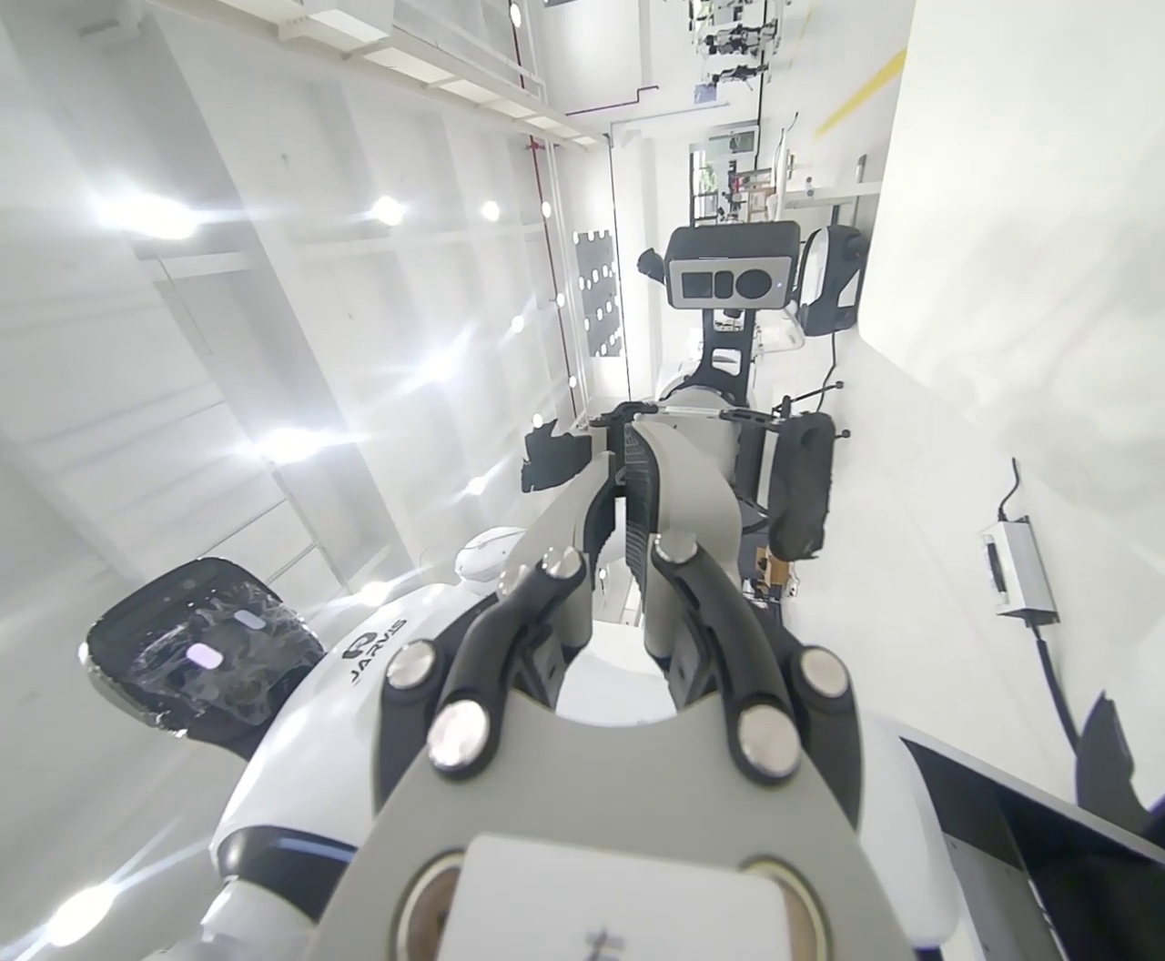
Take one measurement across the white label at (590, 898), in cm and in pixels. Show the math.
True size: about 3.9 cm
Endpoints: (455, 898), (782, 898)
Size in pixels = 782 - 455 = 327 px
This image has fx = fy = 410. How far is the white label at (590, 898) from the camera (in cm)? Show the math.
Distance from the camera = focal length * true size / size in pixels = 410 * 3.9 / 327 = 4.9 cm
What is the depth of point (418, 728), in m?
0.070
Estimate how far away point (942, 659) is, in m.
1.518
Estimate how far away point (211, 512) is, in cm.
282.8
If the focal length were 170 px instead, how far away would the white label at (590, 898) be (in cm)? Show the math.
Distance from the camera = focal length * true size / size in pixels = 170 * 3.9 / 327 = 2.0 cm
